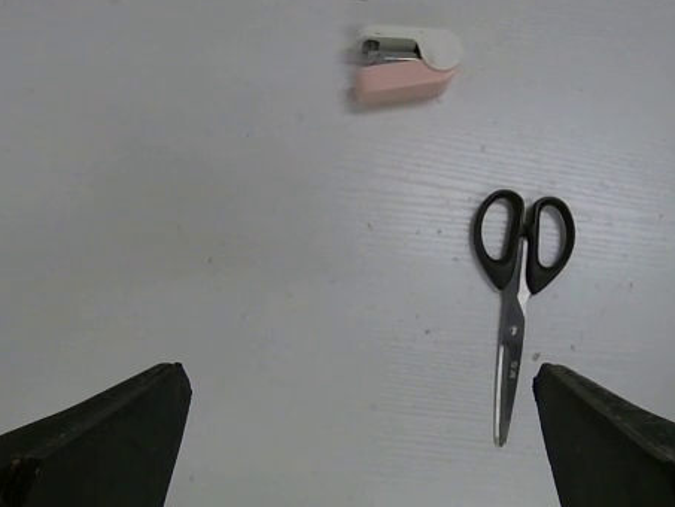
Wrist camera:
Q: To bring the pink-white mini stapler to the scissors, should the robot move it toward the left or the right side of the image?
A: right
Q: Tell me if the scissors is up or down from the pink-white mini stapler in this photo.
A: down
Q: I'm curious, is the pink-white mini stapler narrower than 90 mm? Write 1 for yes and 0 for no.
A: 1
